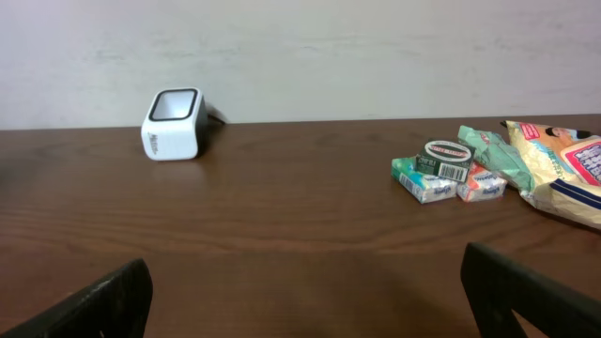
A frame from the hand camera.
How far forward of the tool tip is the crumpled pale green packet, along the tool axis? No need to be exact. Answer: 289 millimetres
In the left-right direction, how far is the dark rectangular box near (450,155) from the fingers? No need to be exact. Answer: right 189 millimetres
Still short of the larger yellow snack bag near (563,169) after the jaws advance 400 millimetres straight ahead? (yes/no) Answer: no
how much to nudge the hand left or right for the larger yellow snack bag
No need to be exact. Answer: right 324 millimetres
